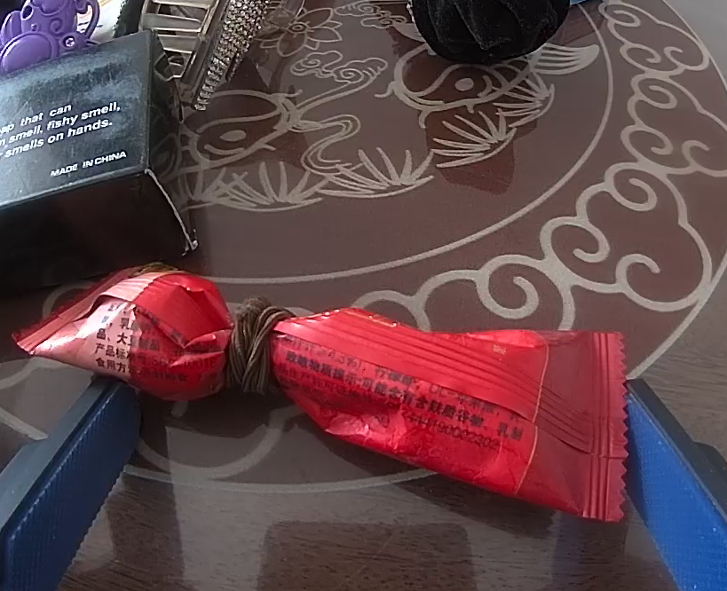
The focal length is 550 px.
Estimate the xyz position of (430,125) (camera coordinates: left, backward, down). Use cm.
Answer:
(-2.0, -15.8, -5.1)

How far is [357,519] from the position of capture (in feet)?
0.35

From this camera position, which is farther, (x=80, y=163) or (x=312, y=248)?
(x=312, y=248)

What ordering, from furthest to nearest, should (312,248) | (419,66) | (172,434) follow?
(419,66)
(312,248)
(172,434)

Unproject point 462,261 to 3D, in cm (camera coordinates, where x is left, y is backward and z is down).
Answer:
(-2.5, -13.6, -0.8)

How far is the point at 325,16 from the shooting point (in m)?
0.19

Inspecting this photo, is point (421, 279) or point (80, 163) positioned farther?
point (421, 279)

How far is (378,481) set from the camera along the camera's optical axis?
11.0 centimetres

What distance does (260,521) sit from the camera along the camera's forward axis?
0.347ft

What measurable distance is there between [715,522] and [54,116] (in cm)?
15.9

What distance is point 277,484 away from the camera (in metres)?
0.11

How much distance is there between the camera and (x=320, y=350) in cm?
9.6

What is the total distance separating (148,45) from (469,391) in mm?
116

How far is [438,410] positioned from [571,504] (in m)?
0.03

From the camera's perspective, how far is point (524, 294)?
131 mm

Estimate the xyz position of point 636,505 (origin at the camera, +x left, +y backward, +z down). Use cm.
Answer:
(-5.4, -9.4, 4.4)

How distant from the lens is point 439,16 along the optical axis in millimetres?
149

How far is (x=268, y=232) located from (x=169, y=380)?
54 mm

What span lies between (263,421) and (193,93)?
0.10 m

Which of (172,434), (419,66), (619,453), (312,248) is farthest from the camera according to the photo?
(419,66)

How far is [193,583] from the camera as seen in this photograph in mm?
99

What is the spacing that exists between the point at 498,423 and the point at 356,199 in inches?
3.04
